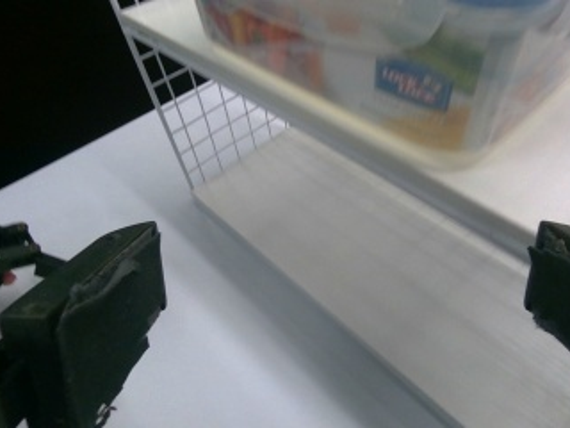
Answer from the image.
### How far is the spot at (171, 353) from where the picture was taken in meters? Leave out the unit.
0.329

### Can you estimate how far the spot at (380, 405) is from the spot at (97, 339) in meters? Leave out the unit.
0.262

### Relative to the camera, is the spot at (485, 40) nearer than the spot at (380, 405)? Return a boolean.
true

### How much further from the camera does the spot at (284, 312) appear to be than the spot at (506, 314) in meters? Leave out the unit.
0.047

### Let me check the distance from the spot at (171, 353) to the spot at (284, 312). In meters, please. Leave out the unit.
0.099

